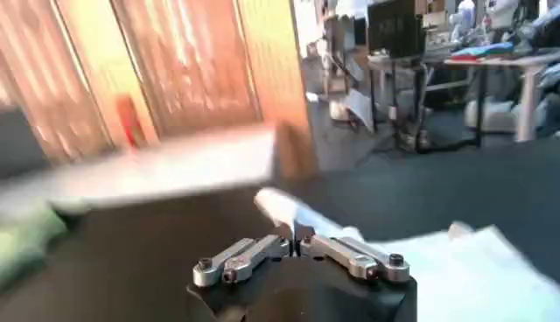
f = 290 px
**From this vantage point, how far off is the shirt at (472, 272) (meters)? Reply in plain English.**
The z-distance from the camera to the shirt at (472, 272) is 0.326 meters.

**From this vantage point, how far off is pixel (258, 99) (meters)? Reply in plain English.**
The z-distance from the camera to pixel (258, 99) is 1.319 meters.

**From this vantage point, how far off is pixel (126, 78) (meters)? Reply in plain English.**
The z-distance from the camera to pixel (126, 78) is 1.332 meters.

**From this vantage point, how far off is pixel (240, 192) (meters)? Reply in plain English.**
The z-distance from the camera to pixel (240, 192) is 0.629 meters.

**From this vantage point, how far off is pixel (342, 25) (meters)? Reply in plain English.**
The z-distance from the camera to pixel (342, 25) is 2.955 meters.

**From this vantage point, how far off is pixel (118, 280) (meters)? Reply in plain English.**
The z-distance from the camera to pixel (118, 280) is 0.435 meters.

